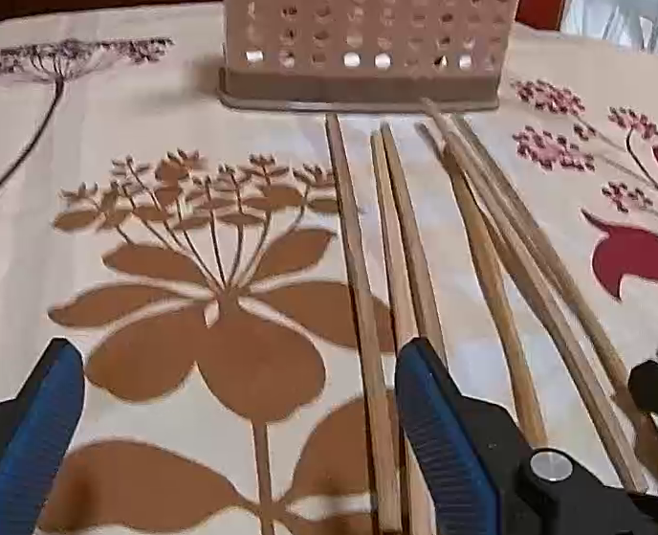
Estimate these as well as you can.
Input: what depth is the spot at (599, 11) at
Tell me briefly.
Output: The estimated depth of the spot at (599, 11) from the camera is 1.373 m.
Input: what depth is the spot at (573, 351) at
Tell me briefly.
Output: The estimated depth of the spot at (573, 351) from the camera is 0.218 m.
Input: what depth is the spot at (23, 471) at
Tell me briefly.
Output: The estimated depth of the spot at (23, 471) from the camera is 0.081 m.
